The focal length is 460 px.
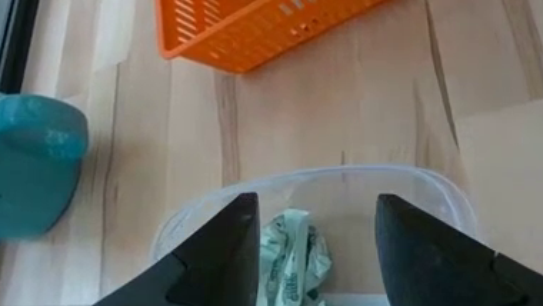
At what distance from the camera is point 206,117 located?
294 mm

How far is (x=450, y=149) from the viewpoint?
0.690 ft

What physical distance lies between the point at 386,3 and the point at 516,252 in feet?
0.47

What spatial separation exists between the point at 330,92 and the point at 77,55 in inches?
9.70

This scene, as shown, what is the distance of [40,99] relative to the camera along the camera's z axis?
0.921ft

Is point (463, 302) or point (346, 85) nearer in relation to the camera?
point (463, 302)

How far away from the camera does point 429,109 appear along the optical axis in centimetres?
22.1

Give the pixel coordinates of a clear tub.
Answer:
[366, 222]

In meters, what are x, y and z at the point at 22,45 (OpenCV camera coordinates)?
(-0.235, -0.102, 0.432)

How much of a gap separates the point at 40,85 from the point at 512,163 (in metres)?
0.38

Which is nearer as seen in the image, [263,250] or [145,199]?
[263,250]

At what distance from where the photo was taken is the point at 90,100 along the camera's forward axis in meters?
0.36

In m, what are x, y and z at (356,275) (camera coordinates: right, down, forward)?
(0.039, 0.056, 0.216)

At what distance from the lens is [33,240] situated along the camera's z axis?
1.135 feet

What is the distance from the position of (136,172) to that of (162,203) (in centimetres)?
3.6

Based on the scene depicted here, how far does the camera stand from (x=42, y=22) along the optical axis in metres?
0.44

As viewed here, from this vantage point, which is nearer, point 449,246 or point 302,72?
point 449,246

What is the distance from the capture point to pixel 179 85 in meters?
0.32
